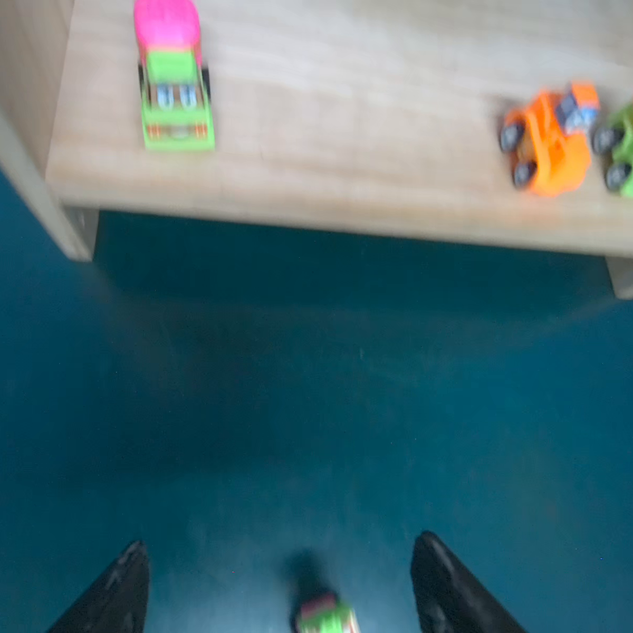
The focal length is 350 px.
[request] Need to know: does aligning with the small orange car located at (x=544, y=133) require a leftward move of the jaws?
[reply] No.
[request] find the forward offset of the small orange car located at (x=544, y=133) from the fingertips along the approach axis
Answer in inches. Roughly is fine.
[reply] 6
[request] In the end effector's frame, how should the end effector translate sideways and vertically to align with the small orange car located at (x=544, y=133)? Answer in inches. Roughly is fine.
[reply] right: 5 and up: 4
